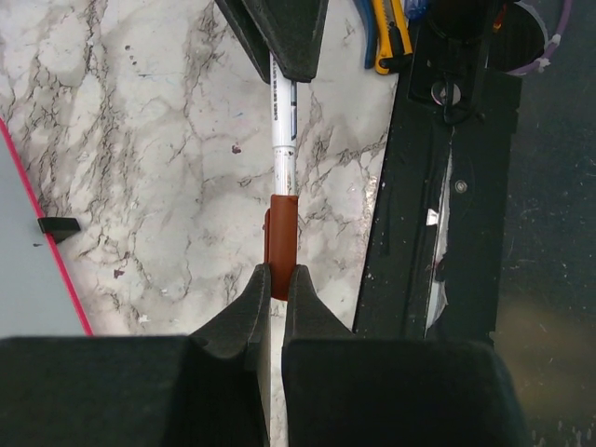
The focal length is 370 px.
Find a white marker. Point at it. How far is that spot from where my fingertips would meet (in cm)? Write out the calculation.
Where the fingertips would meet: pixel (284, 274), depth ≈ 14.9 cm
White marker: pixel (284, 123), depth ≈ 13.8 cm
Forward = object depth - fingertip depth = 13.8 - 14.9 = -1.1 cm
Right of the fingertips ≈ 0.0 cm
Down from the fingertips ≈ -5.8 cm
Distance = √(forward² + right² + down²) = √((-1.1)² + 0.0² + (-5.8)²) = 5.9 cm
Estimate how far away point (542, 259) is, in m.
0.339
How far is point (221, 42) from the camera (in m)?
0.370
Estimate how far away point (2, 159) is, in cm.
29.4
